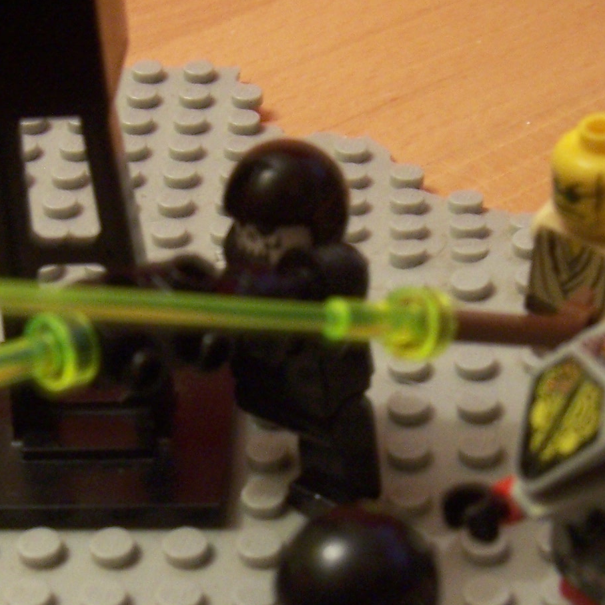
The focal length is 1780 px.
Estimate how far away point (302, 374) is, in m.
0.183
